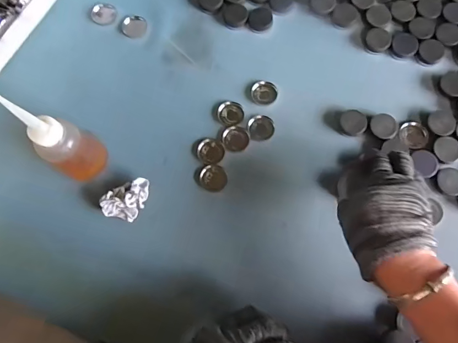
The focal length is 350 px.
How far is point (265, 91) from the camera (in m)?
0.448
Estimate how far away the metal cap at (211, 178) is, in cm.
42.5
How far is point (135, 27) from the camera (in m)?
0.484
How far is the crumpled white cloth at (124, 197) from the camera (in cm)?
41.0
